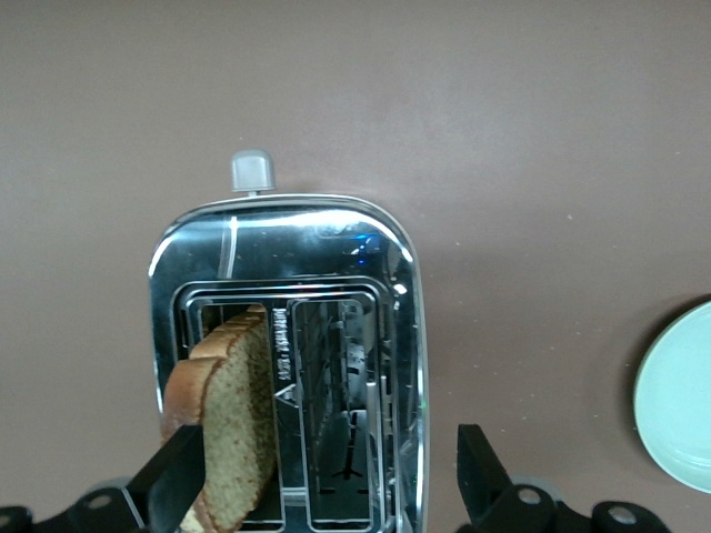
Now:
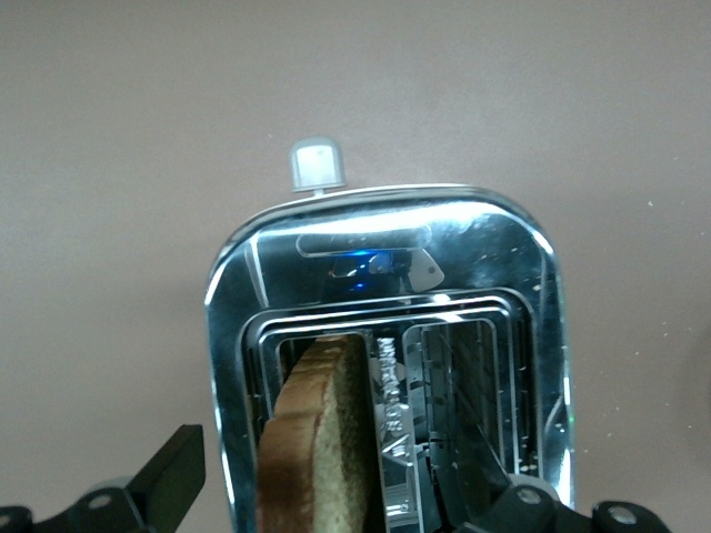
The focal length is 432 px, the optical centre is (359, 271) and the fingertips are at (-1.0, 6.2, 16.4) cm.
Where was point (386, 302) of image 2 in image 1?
[279, 282]
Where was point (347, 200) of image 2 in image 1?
[254, 203]
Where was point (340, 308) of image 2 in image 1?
[246, 283]
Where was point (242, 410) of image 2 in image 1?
[171, 356]
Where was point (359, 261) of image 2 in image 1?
[260, 250]
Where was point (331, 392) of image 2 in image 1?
[241, 348]
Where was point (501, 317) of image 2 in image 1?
[366, 298]
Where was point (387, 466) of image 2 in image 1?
[278, 407]
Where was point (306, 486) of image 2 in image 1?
[197, 405]
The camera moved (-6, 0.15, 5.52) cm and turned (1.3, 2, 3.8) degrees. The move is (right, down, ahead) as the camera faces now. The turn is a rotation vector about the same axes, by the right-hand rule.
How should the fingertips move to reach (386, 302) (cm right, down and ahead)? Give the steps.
Same point in image 1: (279, 282)
Lens distortion: small
Without the rotation = (279, 282) rotated by (-1.3, -2, -3.8) degrees = (264, 298)
Disparity in x = 264 - 386 = -122 px
Pixels from centre = 264 - 359 = -95 px
Depth = (focal length * move right - pixels from centre * move ahead) / disparity = (432 * (-6) - (-95) * 5.52) / (-122) = (-2592 - (-524.4)) / (-122) = -2067.6 / (-122) = 16.9 cm
Right of the camera = (x - centre x) * depth / focal length = (386 - 359) * 16.9 / 432 = 1.1 cm
Down from the camera = (y - centre y) * depth / focal length = (302 - 271) * 16.9 / 432 = 1.2 cm
Offset = (right, down, depth) - fingertips = (1.1, 1.2, 16.9) - (-1.0, 6.2, 16.4) = (2.1, -5.0, 0.5) cm
Between the fingers? no
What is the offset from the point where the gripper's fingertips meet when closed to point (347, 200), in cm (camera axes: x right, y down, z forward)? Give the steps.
Same point in image 1: (254, 203)
Lens distortion: small
Without the rotation = (254, 203) rotated by (-1.3, -2, -3.8) degrees = (234, 220)
Disparity in x = 234 - 347 = -113 px
Pixels from centre = 234 - 359 = -125 px
Depth = (focal length * move right - pixels from centre * move ahead) / disparity = (432 * (-6) - (-125) * 5.52) / (-113) = (-2592 - (-690)) / (-113) = -1902 / (-113) = 16.8 cm
Right of the camera = (x - centre x) * depth / focal length = (347 - 359) * 16.8 / 432 = -0.5 cm
Down from the camera = (y - centre y) * depth / focal length = (200 - 271) * 16.8 / 432 = -2.8 cm
Offset = (right, down, depth) - fingertips = (-0.5, -2.8, 16.8) - (-1.0, 6.2, 16.4) = (0.5, -9.0, 0.4) cm
Between the fingers? no
